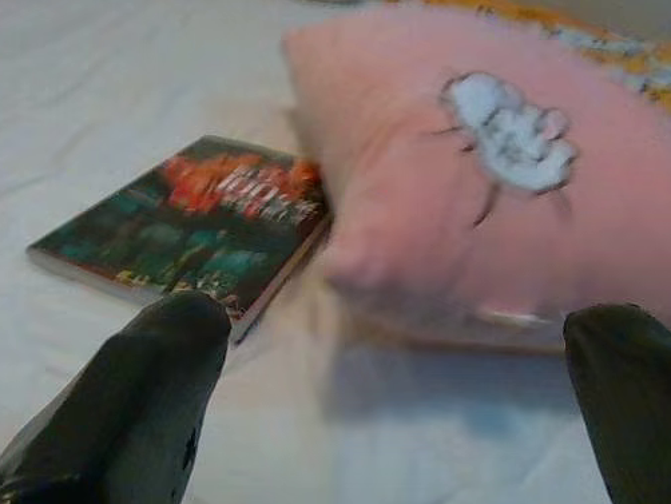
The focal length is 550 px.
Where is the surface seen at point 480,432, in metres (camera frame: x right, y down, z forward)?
(0.076, 0.096, 0.281)

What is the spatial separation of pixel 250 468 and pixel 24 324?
0.145 m

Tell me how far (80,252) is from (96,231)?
2.3 cm

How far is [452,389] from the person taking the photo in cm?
29.6

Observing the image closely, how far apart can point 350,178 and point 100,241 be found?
169 millimetres

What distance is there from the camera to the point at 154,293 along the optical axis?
1.025 feet

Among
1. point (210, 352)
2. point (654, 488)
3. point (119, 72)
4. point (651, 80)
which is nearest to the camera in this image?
point (654, 488)

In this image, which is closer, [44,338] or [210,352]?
[210,352]

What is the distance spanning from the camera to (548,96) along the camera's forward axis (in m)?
0.290

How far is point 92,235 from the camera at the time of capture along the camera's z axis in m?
0.346

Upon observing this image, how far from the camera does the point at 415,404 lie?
288mm

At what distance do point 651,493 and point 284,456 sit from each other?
0.212 m

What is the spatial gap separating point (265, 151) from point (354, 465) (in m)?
0.289

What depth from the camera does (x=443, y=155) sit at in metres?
0.251

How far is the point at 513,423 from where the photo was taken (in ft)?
0.939

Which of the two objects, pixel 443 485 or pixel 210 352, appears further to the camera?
pixel 443 485

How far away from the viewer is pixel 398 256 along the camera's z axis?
0.228 metres

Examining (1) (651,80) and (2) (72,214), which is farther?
(1) (651,80)

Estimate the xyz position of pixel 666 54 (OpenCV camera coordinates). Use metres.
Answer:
(0.697, -0.417, 1.144)

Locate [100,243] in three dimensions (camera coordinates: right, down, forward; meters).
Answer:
(-0.145, -0.004, 0.341)

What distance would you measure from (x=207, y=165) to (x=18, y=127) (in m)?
0.164

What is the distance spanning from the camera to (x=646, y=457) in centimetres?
7.3

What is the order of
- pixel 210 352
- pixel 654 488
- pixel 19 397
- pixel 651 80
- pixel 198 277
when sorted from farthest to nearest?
1. pixel 651 80
2. pixel 198 277
3. pixel 19 397
4. pixel 210 352
5. pixel 654 488
